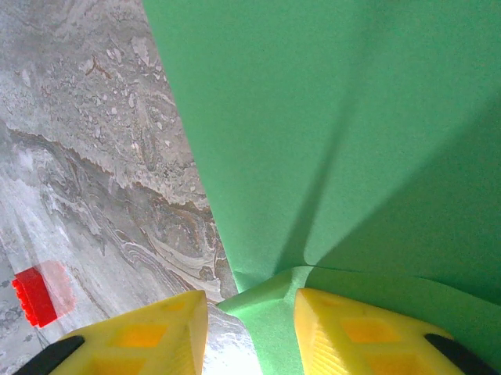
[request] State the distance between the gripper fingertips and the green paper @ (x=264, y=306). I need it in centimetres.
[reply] 0.9 cm.
